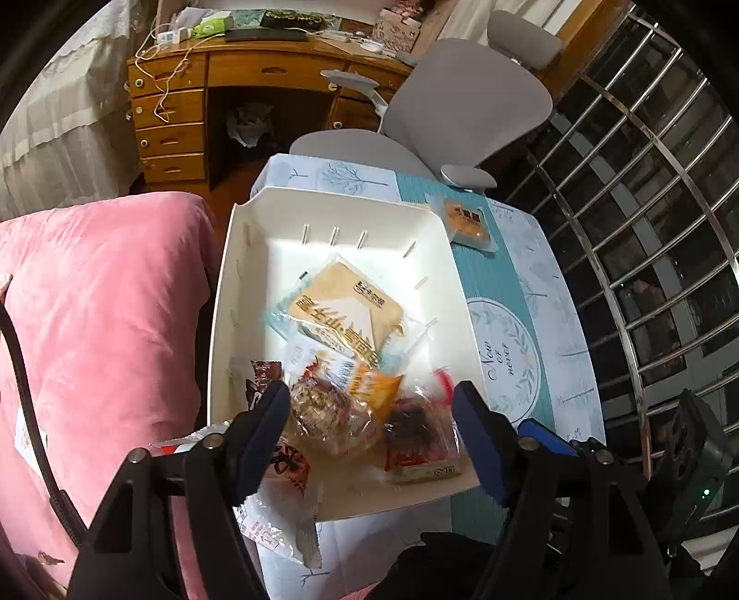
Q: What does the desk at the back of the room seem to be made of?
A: The desk seems to be made of wood.
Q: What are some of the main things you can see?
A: Snack packets, a bin, a chair, a desk, pink bedding
Q: I'd like the distance from the camera to the snack packets located at (342, 309).
A: 30.2 centimetres
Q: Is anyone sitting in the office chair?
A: No, it's empty.
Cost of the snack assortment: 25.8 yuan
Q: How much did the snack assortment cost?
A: The snack assortment cost 25.8 yuan.
Q: How far is the white bin located at (240, 258) from where the picture was taken?
A: 29.5 centimetres
Q: What is the true 3D distance from the snack packets located at (342, 309) to pixel (443, 493)?
A: 20.9 centimetres
